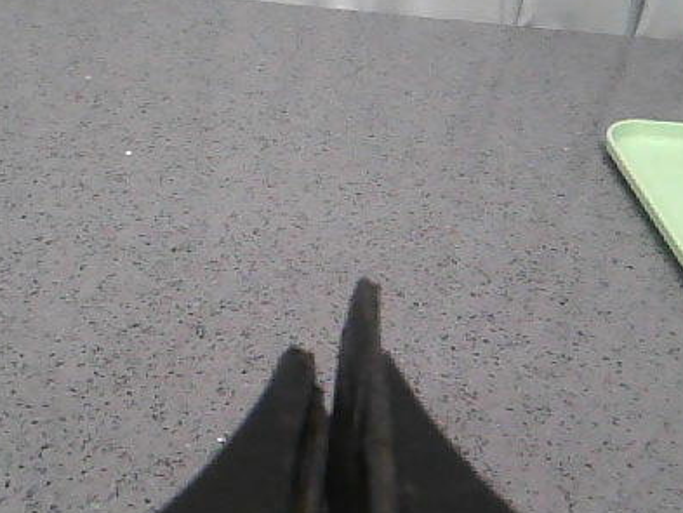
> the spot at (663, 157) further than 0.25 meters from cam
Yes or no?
Yes
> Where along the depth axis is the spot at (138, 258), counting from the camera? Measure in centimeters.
41.4 centimeters
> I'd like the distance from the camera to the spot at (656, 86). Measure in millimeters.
668 millimeters
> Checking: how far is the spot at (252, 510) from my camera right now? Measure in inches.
3.1 inches
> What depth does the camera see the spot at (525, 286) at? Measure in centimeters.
43.1 centimeters
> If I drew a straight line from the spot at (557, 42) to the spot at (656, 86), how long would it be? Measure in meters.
0.099 meters
